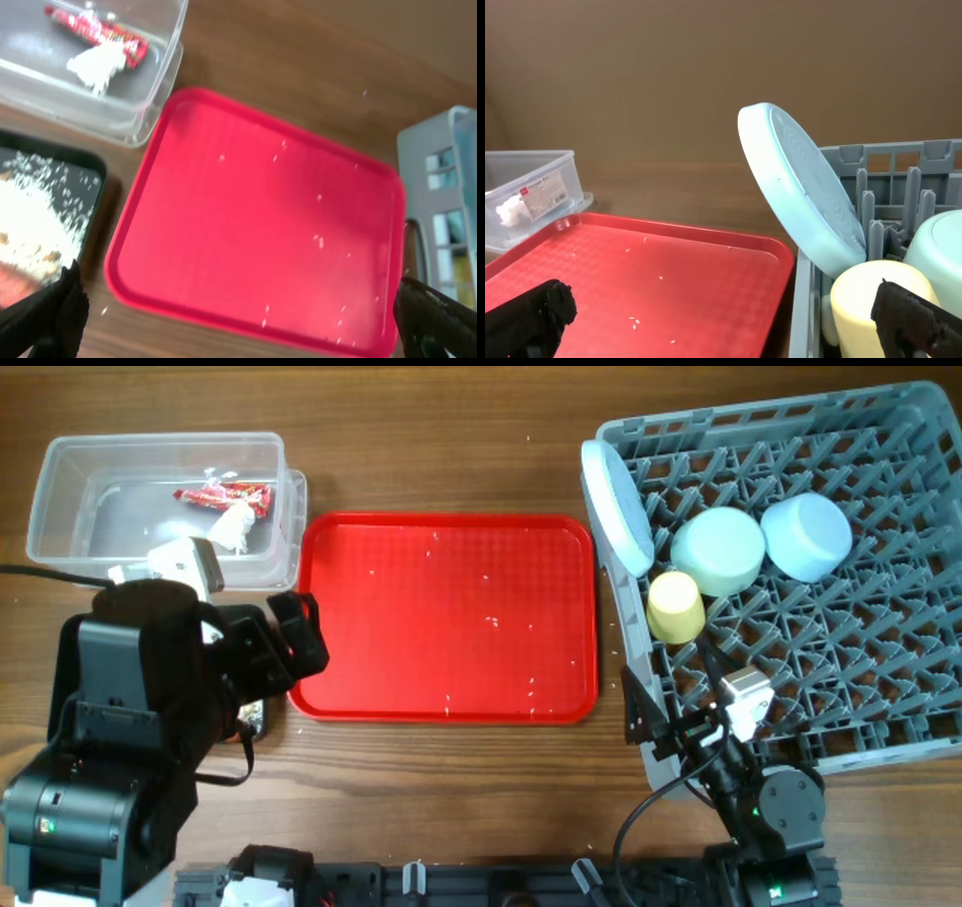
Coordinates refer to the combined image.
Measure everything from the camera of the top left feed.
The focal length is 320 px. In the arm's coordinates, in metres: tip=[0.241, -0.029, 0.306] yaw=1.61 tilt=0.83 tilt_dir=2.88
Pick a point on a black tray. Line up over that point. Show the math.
Black tray: at (71, 163)
Spot straight below the gripper: (158, 288)
Error right in the image ≈ -0.115 m
Error up in the image ≈ 0.143 m
Image right, in the arm's axes = (cos(yaw), sin(yaw)) = (cos(1.61), sin(1.61)) = (-0.039, 0.999)
Image up, in the arm's axes = (-sin(yaw), cos(yaw)) = (-0.999, -0.039)
Move = error right · image right + error up · image up = -0.115 · (-0.039, 0.999) + 0.143 · (-0.999, -0.039) = (-0.138, -0.120) m
Target = tip + move = (0.241, -0.029) + (-0.138, -0.120) = (0.103, -0.149) m
Distance to move = √((-0.138)² + (-0.120)²) = 0.183 m
Lined up before moving (within 0.02 m)? 0.183 ≥ 0.02, so no
